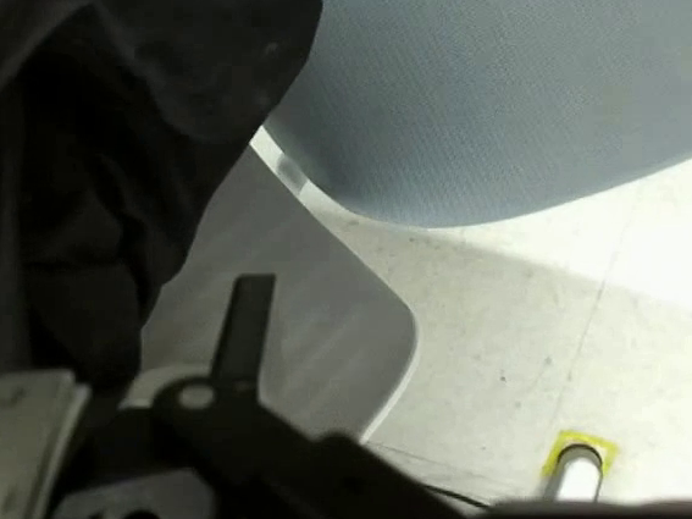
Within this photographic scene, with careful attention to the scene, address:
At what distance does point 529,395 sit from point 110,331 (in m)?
1.036

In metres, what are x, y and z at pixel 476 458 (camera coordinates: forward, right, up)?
(1.338, 0.194, -0.294)

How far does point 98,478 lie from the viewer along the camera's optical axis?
111 millimetres

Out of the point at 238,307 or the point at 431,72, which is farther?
the point at 431,72

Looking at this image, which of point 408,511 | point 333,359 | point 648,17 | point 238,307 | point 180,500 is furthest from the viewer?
point 648,17

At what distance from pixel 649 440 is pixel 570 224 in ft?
1.130

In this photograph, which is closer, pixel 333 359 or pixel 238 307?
pixel 238 307

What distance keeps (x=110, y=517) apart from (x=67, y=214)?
0.209m

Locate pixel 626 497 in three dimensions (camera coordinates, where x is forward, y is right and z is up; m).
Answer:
(1.316, 0.409, -0.346)

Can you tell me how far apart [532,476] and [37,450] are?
130.0 centimetres

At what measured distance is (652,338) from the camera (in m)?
1.225

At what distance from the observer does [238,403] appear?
0.376ft

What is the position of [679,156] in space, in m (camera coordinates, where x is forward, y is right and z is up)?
(0.639, 0.241, 0.074)

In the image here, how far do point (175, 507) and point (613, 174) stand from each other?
585 mm

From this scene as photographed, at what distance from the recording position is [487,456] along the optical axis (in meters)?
1.333

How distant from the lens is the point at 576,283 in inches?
47.88

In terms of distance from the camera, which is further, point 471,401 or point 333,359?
point 471,401

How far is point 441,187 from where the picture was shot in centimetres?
67.7

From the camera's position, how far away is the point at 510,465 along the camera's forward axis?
1.331 m

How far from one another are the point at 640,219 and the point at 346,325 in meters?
0.776

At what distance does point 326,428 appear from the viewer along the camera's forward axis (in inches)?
17.56

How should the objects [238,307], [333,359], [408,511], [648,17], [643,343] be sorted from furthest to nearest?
[643,343] → [648,17] → [333,359] → [238,307] → [408,511]

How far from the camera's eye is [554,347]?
1.253 m
